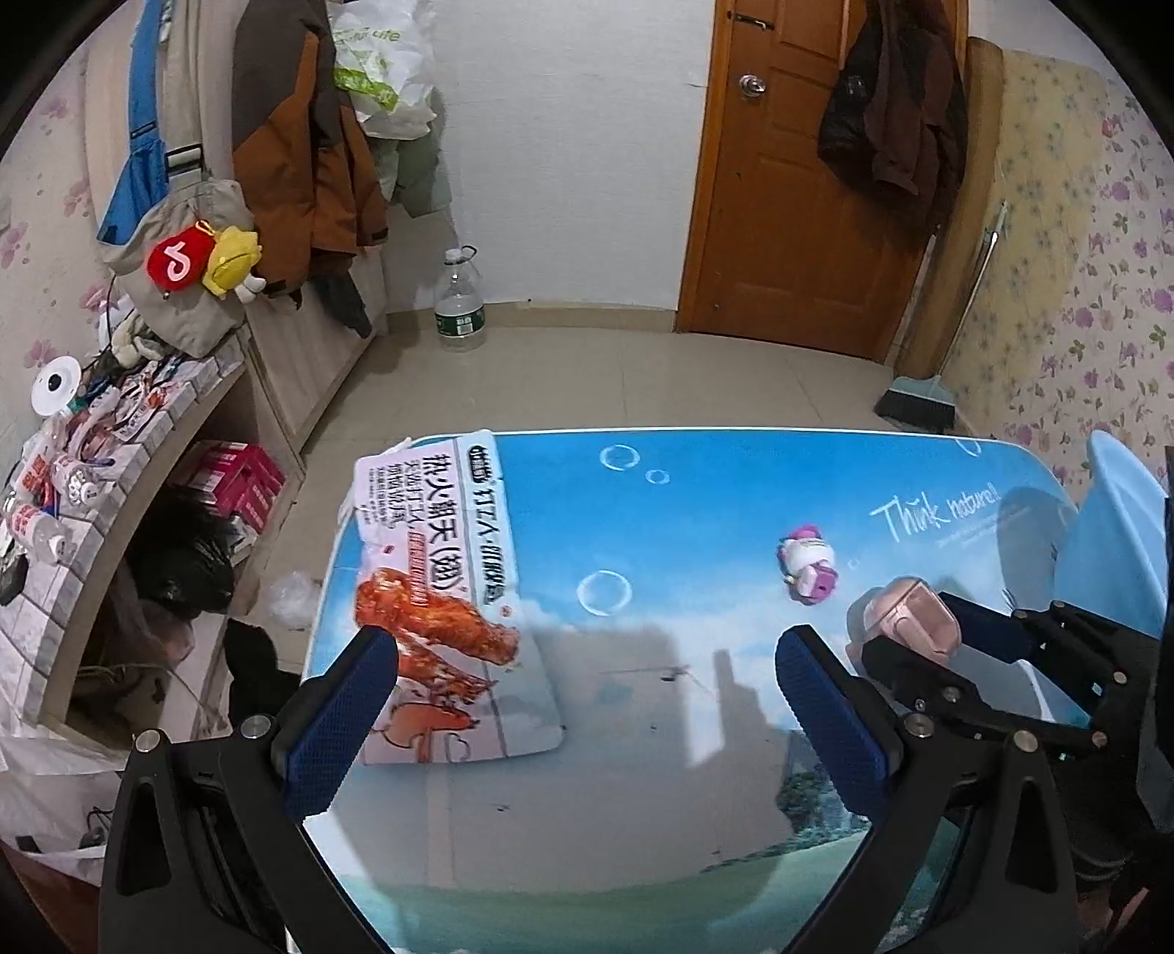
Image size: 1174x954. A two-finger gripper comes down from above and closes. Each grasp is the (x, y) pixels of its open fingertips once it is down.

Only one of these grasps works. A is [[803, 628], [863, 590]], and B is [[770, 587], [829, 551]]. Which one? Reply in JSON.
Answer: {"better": "B", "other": "slips"}

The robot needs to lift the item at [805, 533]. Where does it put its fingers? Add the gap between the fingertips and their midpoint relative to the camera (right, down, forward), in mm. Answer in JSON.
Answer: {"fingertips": [[764, 569], [840, 569]], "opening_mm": 41, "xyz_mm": [98, 32, 182]}

